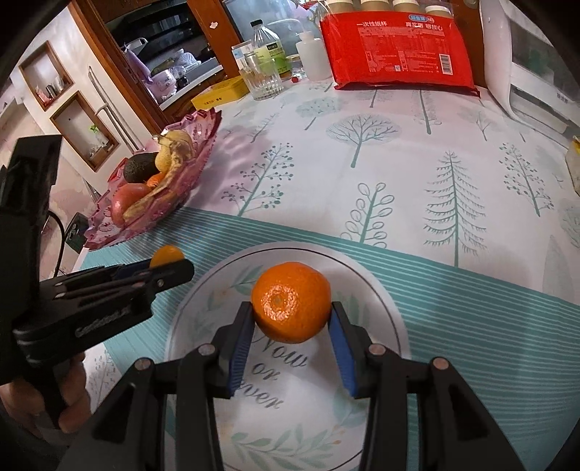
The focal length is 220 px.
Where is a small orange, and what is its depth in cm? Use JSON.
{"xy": [290, 295], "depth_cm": 10.8}
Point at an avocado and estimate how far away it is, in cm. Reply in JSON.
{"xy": [140, 167], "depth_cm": 28.5}
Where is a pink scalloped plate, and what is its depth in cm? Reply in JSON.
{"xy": [202, 125], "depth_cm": 29.8}
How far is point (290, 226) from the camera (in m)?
0.201
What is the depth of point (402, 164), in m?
0.199
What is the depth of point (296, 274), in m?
0.115
